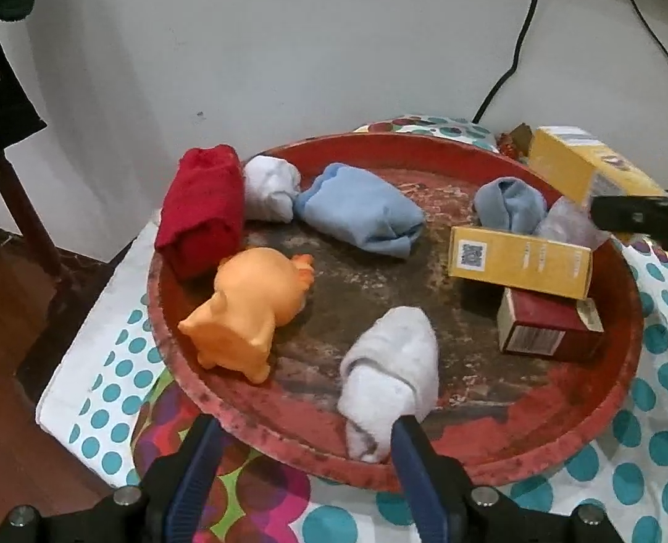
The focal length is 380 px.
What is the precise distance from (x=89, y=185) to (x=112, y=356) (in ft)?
2.376

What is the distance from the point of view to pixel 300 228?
0.997ft

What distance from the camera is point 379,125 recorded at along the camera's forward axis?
0.421m

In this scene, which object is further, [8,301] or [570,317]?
[8,301]

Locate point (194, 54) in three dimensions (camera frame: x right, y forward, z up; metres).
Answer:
(-0.219, 0.523, 0.368)

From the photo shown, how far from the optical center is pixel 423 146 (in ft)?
1.167

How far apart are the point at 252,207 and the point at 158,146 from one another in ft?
1.772

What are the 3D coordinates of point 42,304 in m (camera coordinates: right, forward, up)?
(-1.164, 1.189, -0.097)

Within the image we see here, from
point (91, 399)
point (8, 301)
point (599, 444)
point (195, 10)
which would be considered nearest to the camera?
point (599, 444)

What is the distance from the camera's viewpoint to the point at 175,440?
170 mm

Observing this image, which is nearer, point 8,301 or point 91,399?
point 91,399

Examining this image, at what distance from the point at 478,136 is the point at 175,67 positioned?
50.1 centimetres

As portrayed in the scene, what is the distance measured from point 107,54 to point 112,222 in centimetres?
51.9

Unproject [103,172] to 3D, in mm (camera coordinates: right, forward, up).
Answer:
(-575, 813, 272)

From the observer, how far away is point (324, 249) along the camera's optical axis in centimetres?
28.2

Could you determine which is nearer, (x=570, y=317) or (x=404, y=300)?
(x=570, y=317)

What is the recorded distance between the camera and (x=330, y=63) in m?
0.468

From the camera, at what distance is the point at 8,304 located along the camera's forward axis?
3.969 feet

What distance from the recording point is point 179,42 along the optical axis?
20.22 inches

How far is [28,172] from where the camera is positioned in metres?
0.976

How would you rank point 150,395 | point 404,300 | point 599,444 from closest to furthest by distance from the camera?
point 599,444 < point 150,395 < point 404,300

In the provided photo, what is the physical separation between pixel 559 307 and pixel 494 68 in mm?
340

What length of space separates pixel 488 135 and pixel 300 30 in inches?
11.14
